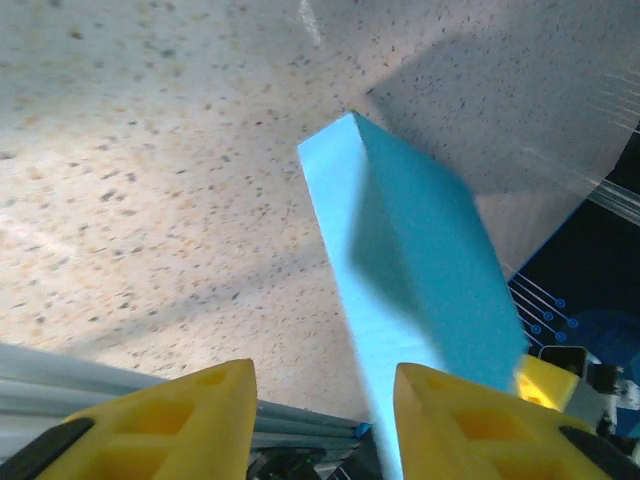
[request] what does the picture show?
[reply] A gripper's yellow fingers near a blue angular object on a beige speckled surface, with a dark patterned area on the right.
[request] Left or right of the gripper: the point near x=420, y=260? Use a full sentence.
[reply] Compared with the jaws, the point near x=420, y=260 is off to the right.
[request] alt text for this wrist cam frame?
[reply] A bright blue angular block sits on a speckled surface, with two yellow gripper fingers at the bottom edge.
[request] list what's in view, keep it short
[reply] blue block, speckled surface, yellow gripper fingers, grey ridged strip, dark area with blue circles and pale lines
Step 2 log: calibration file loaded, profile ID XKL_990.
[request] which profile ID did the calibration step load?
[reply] The calibration step loaded profile ID XKL_990.
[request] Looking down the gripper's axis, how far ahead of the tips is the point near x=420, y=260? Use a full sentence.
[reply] Measured along the approach axis, the fingertips are short of the point near x=420, y=260 by 6.6 centimetres.
